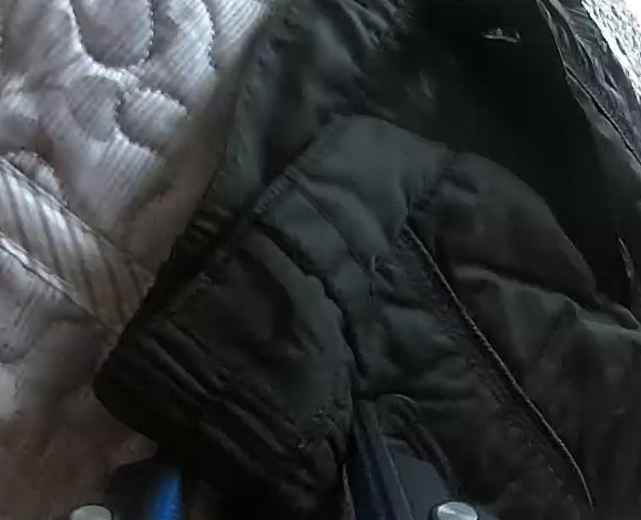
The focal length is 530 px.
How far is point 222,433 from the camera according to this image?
9.8 cm

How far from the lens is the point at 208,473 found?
0.324ft

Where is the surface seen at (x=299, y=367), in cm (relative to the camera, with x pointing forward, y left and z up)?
(10.7, 0.4, -2.2)

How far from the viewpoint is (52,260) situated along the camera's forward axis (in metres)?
0.107

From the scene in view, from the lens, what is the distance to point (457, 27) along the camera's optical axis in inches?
7.29

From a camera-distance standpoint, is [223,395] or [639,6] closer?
[223,395]

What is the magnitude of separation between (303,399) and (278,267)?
2.9cm

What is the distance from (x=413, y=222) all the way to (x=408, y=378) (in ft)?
0.159

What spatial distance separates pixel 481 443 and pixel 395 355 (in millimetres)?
45

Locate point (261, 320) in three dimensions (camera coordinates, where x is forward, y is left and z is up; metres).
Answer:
(0.108, 0.012, -0.013)

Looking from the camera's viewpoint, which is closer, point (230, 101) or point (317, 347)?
point (317, 347)

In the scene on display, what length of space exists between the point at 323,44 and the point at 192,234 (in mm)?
74

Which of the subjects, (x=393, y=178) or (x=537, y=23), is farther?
(x=537, y=23)

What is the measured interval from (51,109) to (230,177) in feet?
0.153

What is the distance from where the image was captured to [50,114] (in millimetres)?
108

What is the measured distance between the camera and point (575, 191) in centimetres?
21.3

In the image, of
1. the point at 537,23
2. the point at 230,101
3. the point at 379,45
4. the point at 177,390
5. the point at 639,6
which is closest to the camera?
the point at 177,390

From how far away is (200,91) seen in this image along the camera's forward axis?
0.435 feet

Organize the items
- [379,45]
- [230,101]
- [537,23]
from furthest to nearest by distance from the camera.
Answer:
[537,23]
[379,45]
[230,101]

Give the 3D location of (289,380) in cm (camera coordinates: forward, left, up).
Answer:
(10.6, 0.6, -2.5)

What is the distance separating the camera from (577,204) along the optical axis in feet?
0.701

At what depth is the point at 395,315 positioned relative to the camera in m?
0.153

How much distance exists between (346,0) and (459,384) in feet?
0.421
